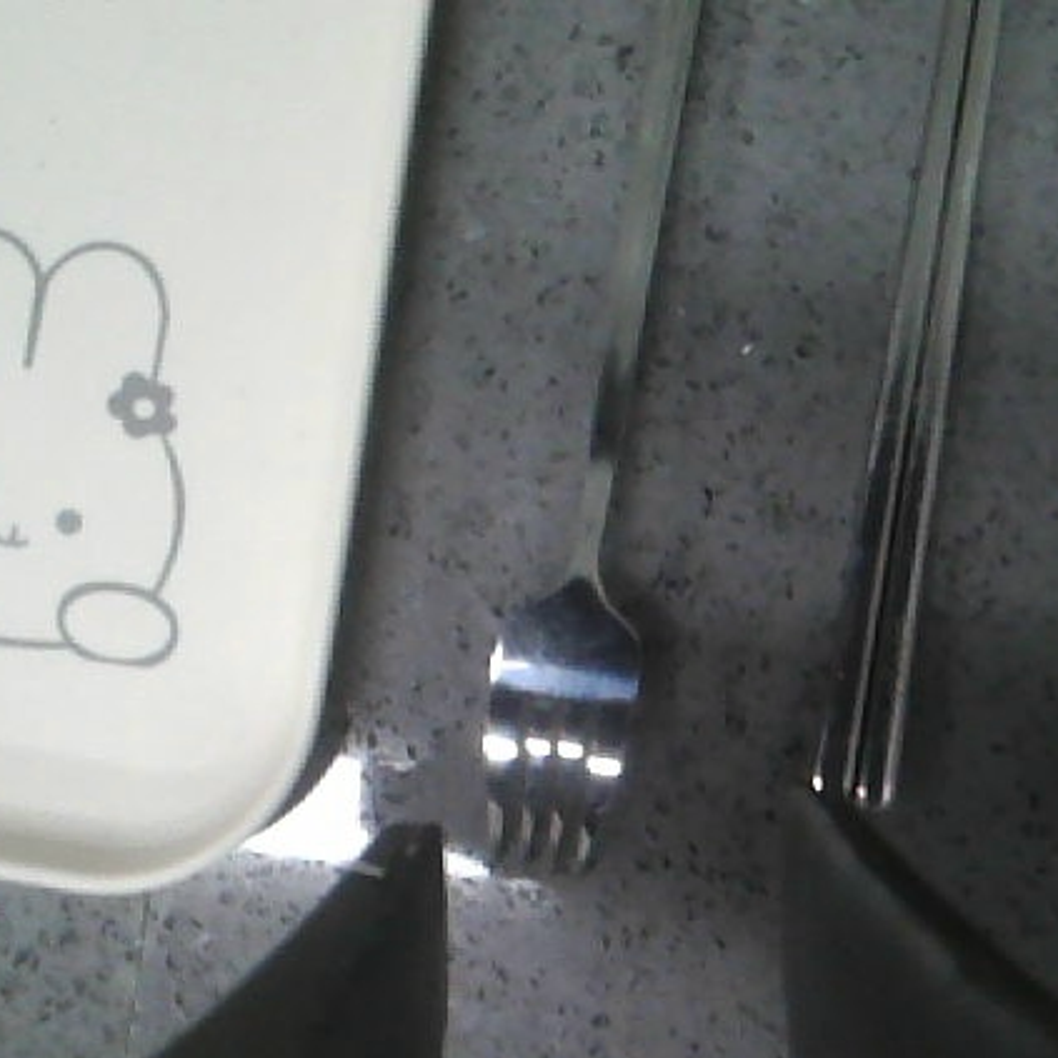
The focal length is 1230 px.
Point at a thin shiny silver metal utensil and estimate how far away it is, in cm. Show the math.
Position in the image: (859, 751)
Endpoints: (879, 396), (943, 407)
Size in pixels = sqrt((943 - 879)**2 + (407 - 396)**2) = 65 px
Physical size ~ 1.1 cm
Depth = focal length * physical size / size in pixels = 1230 * 1.1 / 65 = 20.8 cm
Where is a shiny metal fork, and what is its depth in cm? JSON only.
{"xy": [564, 664], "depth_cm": 21.0}
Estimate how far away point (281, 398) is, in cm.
21.8
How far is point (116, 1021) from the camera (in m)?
0.217
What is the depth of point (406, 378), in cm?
21.9
